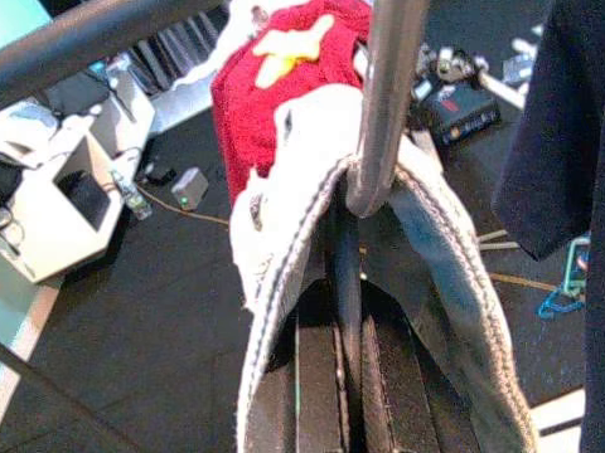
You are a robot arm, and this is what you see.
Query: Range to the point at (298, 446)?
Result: 6.6 cm
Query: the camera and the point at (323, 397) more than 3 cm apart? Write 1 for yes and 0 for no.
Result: 1
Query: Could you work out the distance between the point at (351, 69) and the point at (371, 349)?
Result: 132.2 cm
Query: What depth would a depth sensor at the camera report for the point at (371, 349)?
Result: 7.7 cm
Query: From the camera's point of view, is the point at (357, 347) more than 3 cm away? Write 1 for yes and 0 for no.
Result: 1
